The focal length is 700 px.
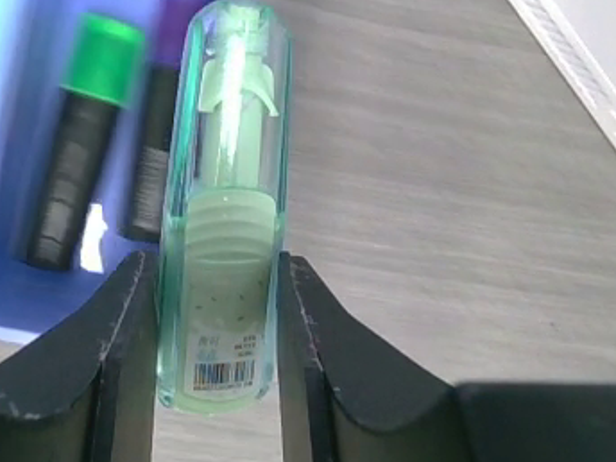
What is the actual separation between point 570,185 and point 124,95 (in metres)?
0.203

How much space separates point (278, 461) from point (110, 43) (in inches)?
7.61

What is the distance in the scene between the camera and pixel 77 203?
0.902ft

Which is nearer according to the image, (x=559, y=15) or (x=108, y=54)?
(x=108, y=54)

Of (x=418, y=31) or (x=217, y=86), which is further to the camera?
(x=418, y=31)

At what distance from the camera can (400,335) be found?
0.322 m

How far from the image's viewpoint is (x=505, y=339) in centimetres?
33.1

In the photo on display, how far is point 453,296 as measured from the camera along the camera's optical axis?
0.325 meters

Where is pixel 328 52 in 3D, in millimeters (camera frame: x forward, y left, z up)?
(306, -9, 78)

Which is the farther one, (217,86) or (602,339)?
(602,339)

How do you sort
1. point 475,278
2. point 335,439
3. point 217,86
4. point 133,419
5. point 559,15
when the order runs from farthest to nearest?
point 475,278, point 559,15, point 217,86, point 133,419, point 335,439

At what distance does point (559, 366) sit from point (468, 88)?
13.3cm

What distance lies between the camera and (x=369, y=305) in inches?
12.54

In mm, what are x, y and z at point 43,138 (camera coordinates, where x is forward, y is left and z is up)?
(279, 110, 38)

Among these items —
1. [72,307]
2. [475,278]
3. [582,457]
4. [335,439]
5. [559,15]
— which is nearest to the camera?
[582,457]

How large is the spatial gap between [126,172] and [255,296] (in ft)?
0.568

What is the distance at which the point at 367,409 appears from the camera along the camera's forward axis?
0.070 m

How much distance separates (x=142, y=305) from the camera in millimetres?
108

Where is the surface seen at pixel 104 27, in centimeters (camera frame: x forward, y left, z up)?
(26.8, 8.1, 8.1)

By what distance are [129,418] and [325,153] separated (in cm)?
23.0

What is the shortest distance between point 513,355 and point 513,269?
3.9 cm

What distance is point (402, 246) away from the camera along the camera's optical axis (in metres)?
0.319

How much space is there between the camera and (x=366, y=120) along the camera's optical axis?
31.2 centimetres
